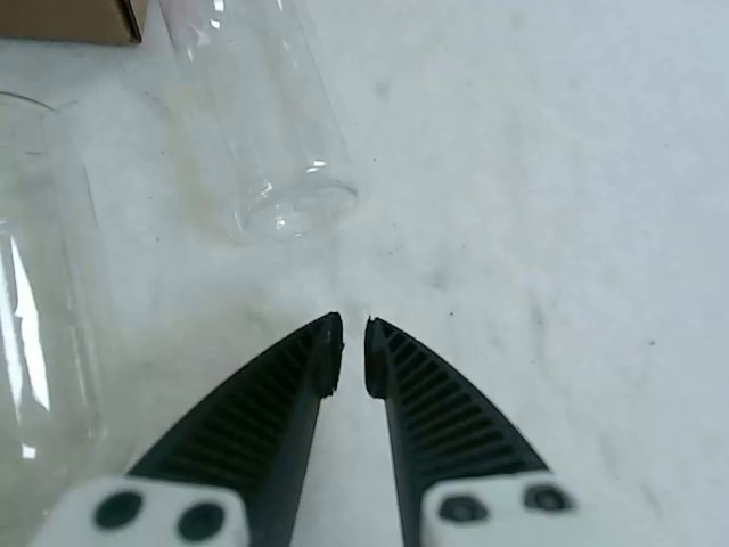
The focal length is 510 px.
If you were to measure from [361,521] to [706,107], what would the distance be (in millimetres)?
221

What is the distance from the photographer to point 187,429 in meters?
0.10

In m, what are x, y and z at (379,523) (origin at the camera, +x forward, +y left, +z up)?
(0.147, -0.002, -0.071)

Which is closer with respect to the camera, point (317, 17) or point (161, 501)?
point (161, 501)

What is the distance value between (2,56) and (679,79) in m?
0.27

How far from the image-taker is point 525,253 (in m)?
0.18

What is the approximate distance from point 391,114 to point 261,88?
1.92 inches

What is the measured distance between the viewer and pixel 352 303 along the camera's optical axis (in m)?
0.17

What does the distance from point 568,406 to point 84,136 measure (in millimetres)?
184

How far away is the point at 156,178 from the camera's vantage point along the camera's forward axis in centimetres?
17.3

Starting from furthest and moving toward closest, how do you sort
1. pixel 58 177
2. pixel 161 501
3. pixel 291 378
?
pixel 58 177
pixel 291 378
pixel 161 501

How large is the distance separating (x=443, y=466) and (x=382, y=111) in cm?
14.2

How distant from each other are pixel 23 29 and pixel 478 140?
0.541 ft

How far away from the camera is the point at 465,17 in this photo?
218mm

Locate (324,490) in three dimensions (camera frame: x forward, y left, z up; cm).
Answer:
(14.8, 1.4, -6.2)

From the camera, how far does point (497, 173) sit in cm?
19.3

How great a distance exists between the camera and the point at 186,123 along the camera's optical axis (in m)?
0.18

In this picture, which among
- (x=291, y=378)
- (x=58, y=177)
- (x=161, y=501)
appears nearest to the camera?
(x=161, y=501)

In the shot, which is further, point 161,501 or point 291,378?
point 291,378

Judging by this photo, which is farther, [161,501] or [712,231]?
[712,231]

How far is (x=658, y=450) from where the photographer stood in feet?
0.55

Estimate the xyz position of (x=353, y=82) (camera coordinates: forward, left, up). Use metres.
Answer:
(0.198, 0.008, 0.074)

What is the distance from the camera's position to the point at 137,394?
0.15 metres
